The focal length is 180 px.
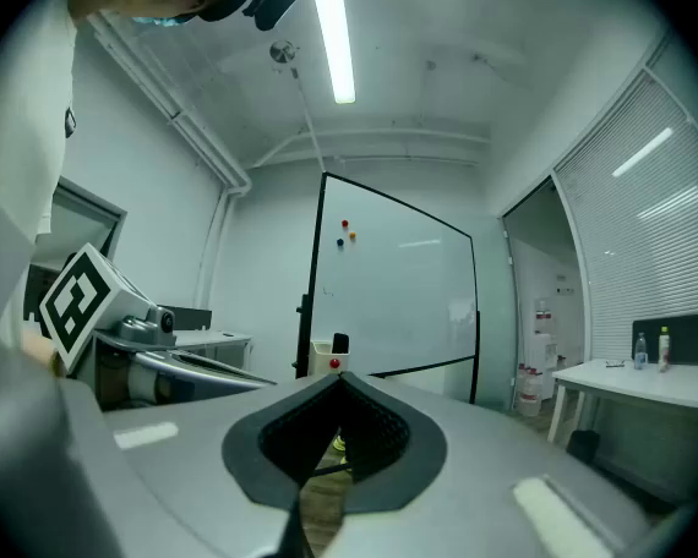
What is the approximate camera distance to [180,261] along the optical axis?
166.6 centimetres

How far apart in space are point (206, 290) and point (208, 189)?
53.40 inches

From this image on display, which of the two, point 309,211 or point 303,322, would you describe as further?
point 309,211

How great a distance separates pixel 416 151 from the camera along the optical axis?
235.9 cm

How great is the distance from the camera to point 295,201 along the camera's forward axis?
244.1cm

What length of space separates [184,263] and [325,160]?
240.6 centimetres

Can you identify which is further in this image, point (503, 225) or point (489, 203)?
point (489, 203)

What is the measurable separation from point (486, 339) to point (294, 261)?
2.444 meters

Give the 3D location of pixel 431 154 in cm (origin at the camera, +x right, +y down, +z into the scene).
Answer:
(124.1, -186.1, 236.9)

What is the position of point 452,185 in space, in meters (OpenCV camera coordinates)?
(1.523, -1.383, 2.387)

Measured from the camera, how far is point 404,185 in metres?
2.409

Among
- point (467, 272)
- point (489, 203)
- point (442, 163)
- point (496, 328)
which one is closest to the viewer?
point (467, 272)

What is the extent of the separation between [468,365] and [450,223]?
1.720 metres

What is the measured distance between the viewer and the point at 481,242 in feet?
6.527

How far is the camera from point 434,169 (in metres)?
2.474

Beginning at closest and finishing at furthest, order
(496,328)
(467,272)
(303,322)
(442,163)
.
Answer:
1. (303,322)
2. (467,272)
3. (496,328)
4. (442,163)

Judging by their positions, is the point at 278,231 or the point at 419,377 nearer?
the point at 419,377

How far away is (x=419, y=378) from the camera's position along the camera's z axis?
1.914m

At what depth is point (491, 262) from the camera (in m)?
1.921

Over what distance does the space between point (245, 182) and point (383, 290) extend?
100.66 inches

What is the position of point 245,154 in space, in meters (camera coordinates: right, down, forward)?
(-1.614, -1.988, 2.389)

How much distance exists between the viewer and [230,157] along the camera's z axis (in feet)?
5.895

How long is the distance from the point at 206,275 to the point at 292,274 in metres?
1.158
